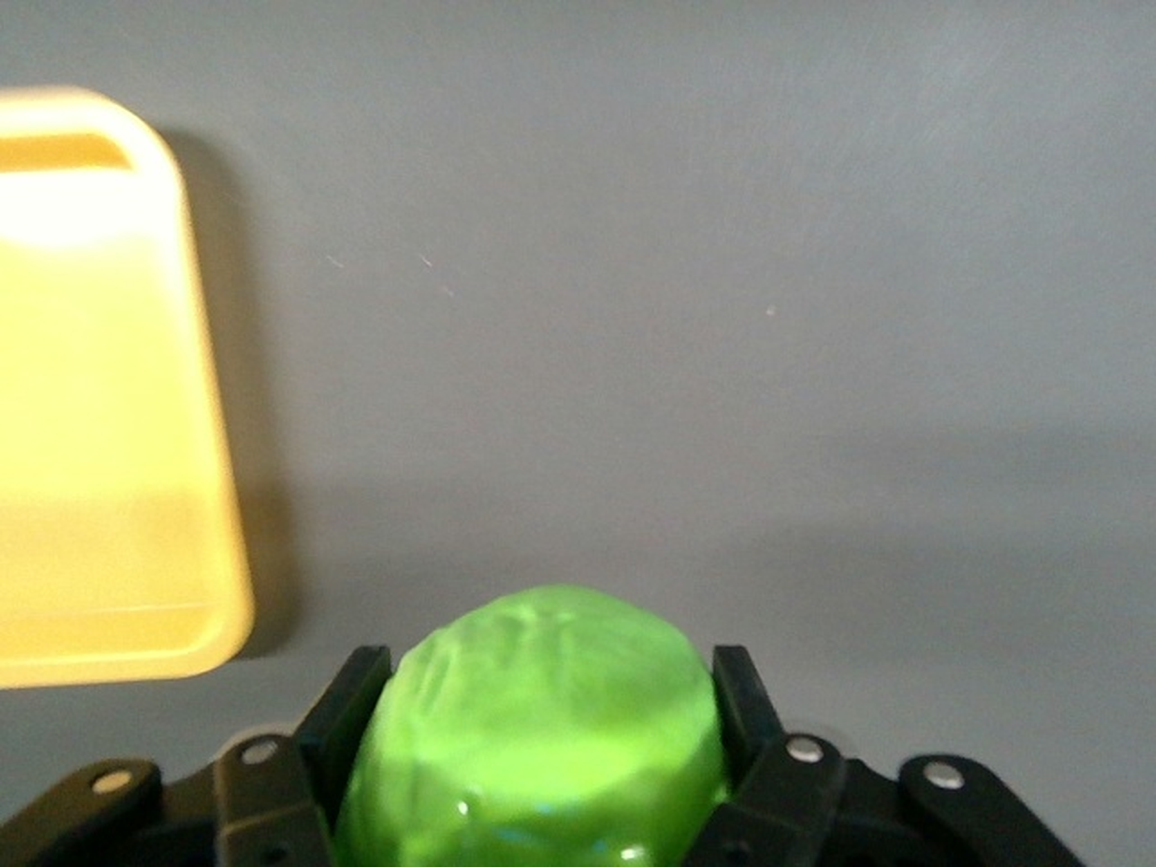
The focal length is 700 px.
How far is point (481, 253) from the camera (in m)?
0.324
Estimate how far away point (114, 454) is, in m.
0.340
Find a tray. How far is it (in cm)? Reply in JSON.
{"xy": [107, 613], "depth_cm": 35.7}
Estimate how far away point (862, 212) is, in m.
0.321
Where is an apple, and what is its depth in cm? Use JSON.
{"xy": [537, 723], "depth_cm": 11.5}
